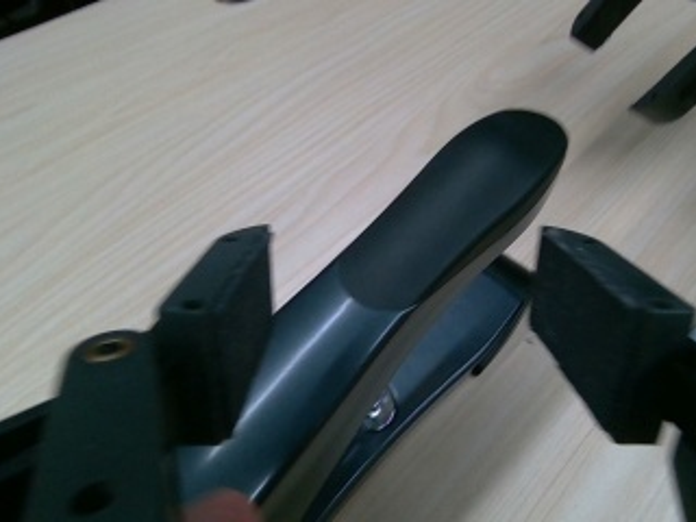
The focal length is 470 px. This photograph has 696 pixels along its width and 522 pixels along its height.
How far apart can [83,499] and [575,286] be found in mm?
80

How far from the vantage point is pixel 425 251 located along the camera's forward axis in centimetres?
12.9

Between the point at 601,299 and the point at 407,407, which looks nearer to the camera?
the point at 601,299

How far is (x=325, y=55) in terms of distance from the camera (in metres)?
0.367

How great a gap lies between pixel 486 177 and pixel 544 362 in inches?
4.44

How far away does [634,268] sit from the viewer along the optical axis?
0.081 meters

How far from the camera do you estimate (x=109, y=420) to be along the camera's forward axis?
0.191 feet

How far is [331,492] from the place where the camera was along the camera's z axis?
0.175m

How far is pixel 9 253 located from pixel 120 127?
0.111m

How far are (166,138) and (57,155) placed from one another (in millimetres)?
71

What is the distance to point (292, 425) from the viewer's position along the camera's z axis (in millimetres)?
99

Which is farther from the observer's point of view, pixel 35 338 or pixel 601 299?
pixel 35 338

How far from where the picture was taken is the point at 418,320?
0.128m

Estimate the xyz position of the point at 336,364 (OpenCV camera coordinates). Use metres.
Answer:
(-0.003, 0.023, 0.107)

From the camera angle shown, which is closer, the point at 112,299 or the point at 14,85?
the point at 112,299

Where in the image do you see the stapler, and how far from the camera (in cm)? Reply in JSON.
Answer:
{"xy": [425, 249], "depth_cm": 12.9}

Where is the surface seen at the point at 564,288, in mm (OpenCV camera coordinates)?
(42, 5, 89)

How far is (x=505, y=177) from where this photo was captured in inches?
5.32
